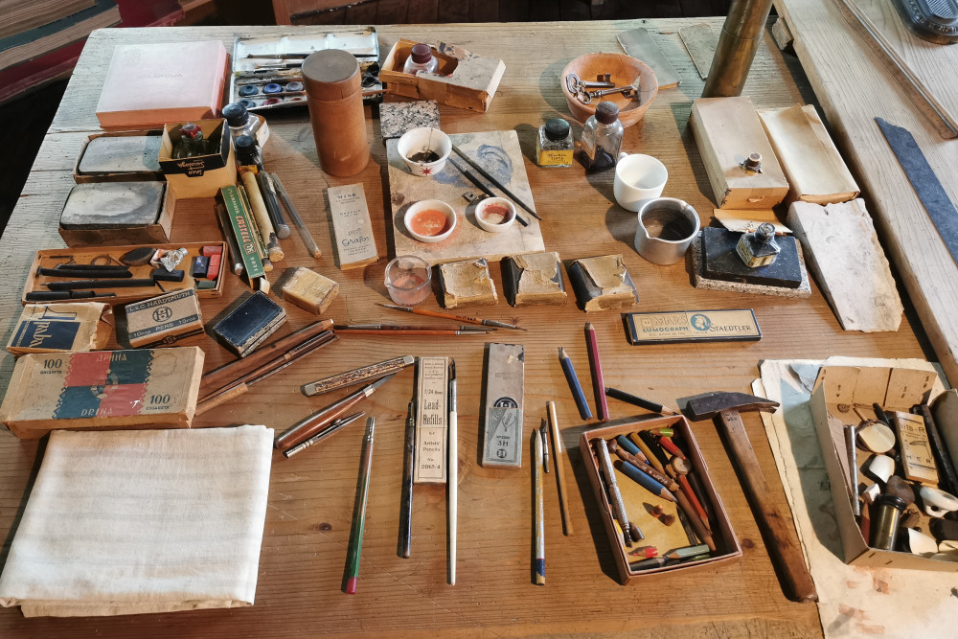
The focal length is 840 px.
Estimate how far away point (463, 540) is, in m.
0.760
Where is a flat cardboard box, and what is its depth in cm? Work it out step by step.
Position in the image: (646, 497)
Edges: (605, 426), (699, 566)
Size in the image = √((699 − 605)² + (566 − 426)²) = 169 px
Real size ≈ 15.6 cm
Depth = focal length × real size / size in the image = 840 × 15.6 / 169 = 77.5 cm
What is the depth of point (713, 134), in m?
1.037
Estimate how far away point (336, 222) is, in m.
0.971
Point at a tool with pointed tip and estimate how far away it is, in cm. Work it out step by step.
Position in the image: (757, 483)
Edges: (715, 393), (809, 600)
Size in the image = √((809 − 715)² + (600 − 393)²) = 227 px
Real size ≈ 21.5 cm
Depth = focal length × real size / size in the image = 840 × 21.5 / 227 = 79.6 cm
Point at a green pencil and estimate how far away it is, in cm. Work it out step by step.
Position in the image: (359, 513)
Edges: (350, 593), (371, 417)
Size in the image = √((371 − 350)² + (593 − 417)²) = 177 px
Real size ≈ 16.0 cm
Depth = focal length × real size / size in the image = 840 × 16.0 / 177 = 75.9 cm
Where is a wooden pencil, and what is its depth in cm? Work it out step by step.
Position in the image: (538, 505)
Edges: (536, 428), (542, 583)
Size in the image = √((542 − 536)² + (583 − 428)²) = 155 px
Real size ≈ 14.4 cm
Depth = focal length × real size / size in the image = 840 × 14.4 / 155 = 78.0 cm
